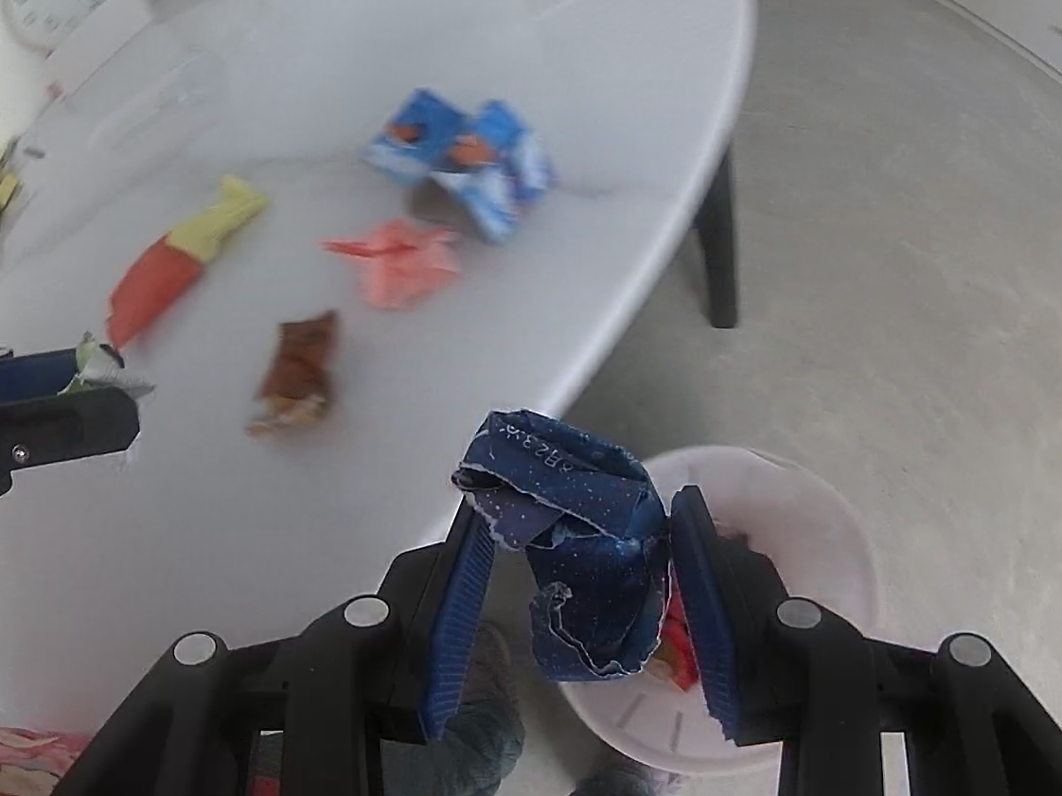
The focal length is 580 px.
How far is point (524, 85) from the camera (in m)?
0.29
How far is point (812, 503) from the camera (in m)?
0.42
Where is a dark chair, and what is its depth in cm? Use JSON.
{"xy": [716, 247], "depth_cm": 77.0}
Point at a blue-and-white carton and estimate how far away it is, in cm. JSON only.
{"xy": [469, 162], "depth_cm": 22.6}
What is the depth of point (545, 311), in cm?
23.5
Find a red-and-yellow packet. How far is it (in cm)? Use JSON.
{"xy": [181, 261], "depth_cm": 27.4}
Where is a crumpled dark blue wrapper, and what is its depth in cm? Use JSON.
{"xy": [583, 540], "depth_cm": 10.5}
